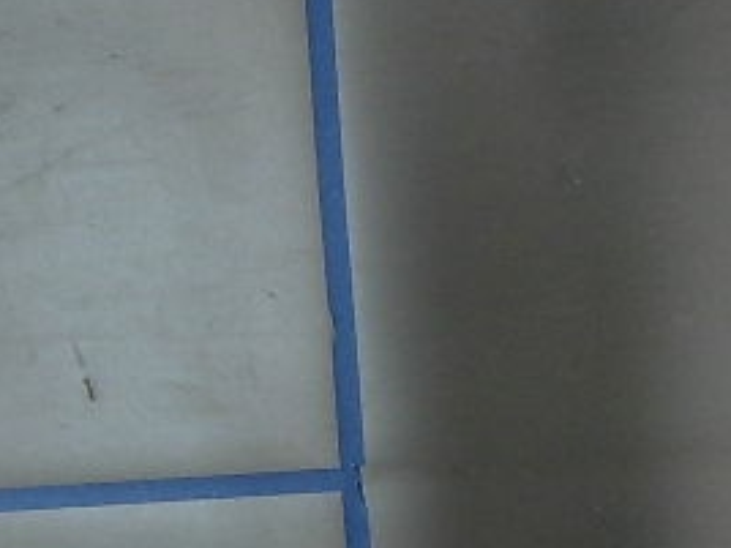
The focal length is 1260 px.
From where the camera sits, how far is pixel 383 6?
1.525ft

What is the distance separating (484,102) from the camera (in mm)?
474

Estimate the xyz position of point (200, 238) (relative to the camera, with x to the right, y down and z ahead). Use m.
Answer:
(-0.064, -0.014, 0.487)

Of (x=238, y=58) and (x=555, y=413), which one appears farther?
(x=555, y=413)

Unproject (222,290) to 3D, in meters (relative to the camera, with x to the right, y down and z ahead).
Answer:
(-0.056, 0.006, 0.492)

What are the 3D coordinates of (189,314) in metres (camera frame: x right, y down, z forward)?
(-0.069, 0.016, 0.495)

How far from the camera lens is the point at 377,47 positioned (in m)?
0.469

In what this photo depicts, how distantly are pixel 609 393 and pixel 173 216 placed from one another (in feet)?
0.608

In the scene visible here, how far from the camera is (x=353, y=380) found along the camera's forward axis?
50.2cm

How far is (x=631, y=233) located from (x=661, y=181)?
0.023m

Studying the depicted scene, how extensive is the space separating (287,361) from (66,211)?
0.340 feet

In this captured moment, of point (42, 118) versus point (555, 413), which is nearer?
point (42, 118)

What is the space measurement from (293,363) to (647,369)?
0.140 m

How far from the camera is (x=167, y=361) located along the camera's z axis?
50.0cm

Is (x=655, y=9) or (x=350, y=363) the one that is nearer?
(x=655, y=9)

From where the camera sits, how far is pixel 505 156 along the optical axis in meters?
0.480

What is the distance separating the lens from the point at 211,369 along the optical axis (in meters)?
0.500

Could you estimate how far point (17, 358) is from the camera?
0.499 meters

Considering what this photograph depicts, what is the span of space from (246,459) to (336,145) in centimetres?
13.2

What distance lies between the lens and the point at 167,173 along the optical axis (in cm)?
48.0

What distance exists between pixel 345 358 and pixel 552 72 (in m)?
0.137
